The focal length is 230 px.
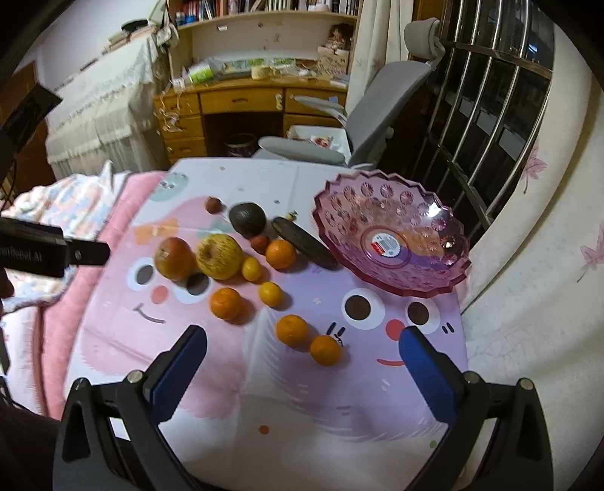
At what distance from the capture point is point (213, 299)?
0.937 feet

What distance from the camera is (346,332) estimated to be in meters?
0.305

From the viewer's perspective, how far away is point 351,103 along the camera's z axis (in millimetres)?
878

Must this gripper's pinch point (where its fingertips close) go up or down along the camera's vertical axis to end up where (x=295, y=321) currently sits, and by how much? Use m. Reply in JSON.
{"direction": "down", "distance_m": 0.039}

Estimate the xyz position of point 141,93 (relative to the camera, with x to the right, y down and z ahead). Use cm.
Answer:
(-102.2, -105.8, 90.0)

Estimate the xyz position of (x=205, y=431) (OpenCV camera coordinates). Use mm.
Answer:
(-123, 216, 212)

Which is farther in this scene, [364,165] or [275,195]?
[364,165]

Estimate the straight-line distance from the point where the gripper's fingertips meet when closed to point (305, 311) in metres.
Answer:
0.195

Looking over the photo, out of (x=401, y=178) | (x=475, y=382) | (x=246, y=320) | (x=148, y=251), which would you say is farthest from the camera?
(x=401, y=178)

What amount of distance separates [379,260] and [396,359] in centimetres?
16.7

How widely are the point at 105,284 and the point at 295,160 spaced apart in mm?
534

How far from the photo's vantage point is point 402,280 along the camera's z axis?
1.089 feet

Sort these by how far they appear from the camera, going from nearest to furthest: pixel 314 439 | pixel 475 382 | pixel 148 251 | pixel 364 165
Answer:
pixel 475 382
pixel 314 439
pixel 148 251
pixel 364 165

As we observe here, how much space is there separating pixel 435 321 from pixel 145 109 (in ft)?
5.798

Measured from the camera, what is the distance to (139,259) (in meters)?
0.353

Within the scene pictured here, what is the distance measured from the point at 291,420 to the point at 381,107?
0.759 m

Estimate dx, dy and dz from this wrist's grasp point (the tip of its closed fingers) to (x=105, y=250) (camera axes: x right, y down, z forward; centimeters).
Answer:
(-15.0, -4.4, -0.2)

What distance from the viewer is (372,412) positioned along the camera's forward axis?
24.0cm

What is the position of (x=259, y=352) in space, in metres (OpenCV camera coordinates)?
(-0.056, 0.121, 0.283)

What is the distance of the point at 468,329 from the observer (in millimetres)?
307

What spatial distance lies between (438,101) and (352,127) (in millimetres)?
380

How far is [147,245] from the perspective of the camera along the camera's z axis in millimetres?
373

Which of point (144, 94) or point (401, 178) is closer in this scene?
point (401, 178)

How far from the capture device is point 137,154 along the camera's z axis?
3.749 feet

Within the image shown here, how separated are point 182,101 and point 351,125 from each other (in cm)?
98.2

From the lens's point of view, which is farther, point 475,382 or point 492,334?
point 492,334

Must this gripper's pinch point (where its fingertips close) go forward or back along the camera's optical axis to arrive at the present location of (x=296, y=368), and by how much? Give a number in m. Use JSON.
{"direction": "forward", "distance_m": 0.144}
